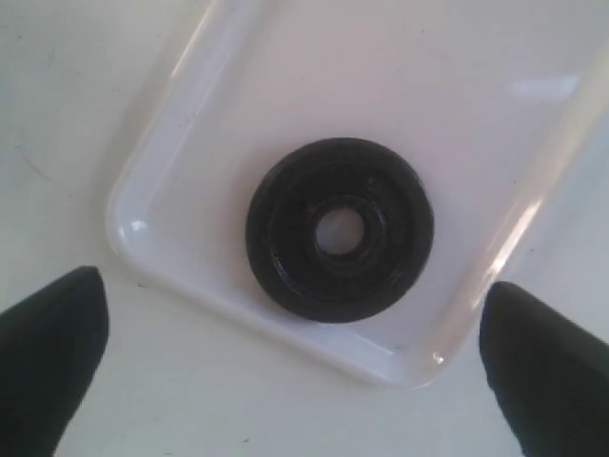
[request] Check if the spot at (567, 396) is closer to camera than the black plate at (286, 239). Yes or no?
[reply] yes
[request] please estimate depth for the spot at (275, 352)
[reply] 24.6 cm
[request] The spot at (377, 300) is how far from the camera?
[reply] 24.0 cm
